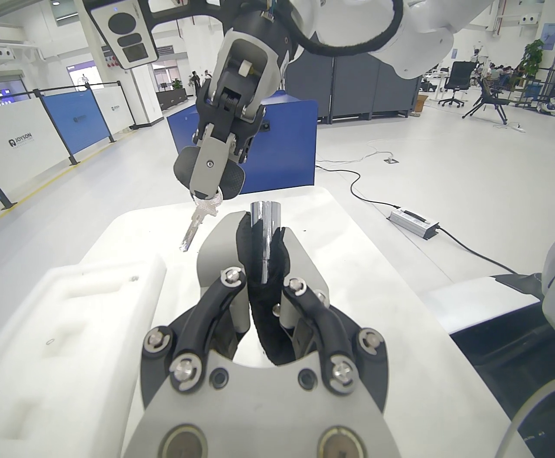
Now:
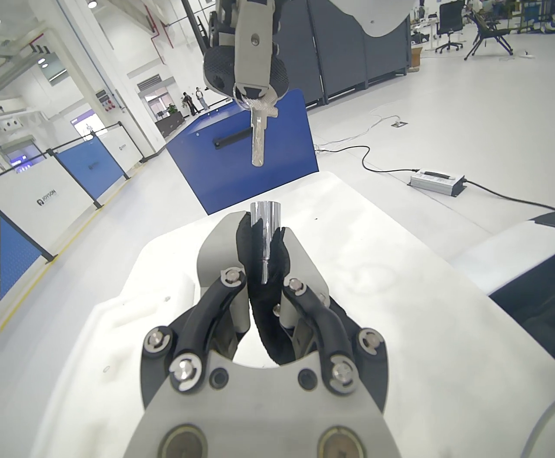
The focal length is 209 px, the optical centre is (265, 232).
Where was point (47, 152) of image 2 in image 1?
[33, 92]
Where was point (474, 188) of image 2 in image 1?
[444, 236]
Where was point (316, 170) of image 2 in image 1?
[312, 183]
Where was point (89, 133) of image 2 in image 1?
[83, 84]
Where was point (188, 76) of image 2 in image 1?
[202, 57]
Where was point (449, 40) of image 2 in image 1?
[453, 96]
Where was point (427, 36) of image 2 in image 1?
[435, 87]
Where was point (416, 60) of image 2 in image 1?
[419, 106]
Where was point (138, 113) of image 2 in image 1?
[141, 78]
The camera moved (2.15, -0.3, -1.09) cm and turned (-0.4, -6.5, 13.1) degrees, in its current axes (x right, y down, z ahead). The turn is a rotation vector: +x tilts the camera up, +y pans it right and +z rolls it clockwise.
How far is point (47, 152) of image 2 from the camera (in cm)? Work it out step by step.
In image 1: (33, 92)
Lens distortion: too large to triangulate
Estimated depth ≈ 303.3 cm
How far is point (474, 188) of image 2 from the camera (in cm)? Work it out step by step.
In image 1: (444, 236)
Lens distortion: too large to triangulate
Estimated depth ≈ 113.9 cm
